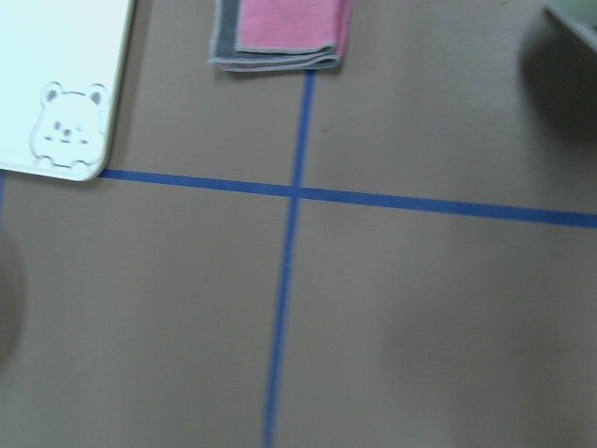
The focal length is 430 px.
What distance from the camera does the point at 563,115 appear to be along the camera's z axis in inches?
12.37

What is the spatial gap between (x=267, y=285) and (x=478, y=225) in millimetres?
186

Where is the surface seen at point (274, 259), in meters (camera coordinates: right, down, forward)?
(-0.022, 0.034, 0.391)

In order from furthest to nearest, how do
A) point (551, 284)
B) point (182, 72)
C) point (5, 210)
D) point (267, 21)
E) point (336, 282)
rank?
point (5, 210) > point (182, 72) > point (267, 21) > point (336, 282) > point (551, 284)

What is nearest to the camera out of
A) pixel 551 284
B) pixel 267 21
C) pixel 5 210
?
pixel 551 284

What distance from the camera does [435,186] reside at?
0.344 metres

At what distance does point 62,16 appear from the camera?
51.4cm

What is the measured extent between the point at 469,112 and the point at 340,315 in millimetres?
195

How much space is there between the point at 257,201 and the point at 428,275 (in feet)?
0.544

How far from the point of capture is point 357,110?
37.3 centimetres

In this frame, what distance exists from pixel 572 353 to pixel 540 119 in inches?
6.67

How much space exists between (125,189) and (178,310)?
5.63 inches

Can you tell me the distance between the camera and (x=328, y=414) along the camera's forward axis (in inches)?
14.22

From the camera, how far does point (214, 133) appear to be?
1.398 feet

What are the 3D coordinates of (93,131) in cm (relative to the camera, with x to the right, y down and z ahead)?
(-22.8, -10.1, 47.8)

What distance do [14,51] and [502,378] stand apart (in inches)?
25.43

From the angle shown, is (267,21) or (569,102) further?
(267,21)

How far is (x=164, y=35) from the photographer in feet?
1.501

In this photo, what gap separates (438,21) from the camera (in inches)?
13.90

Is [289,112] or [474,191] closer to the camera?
[474,191]

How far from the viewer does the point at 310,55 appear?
0.386 meters

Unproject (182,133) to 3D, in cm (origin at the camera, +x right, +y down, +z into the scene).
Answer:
(-11.9, -9.1, 44.0)

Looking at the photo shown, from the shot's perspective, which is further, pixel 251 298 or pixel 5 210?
pixel 5 210
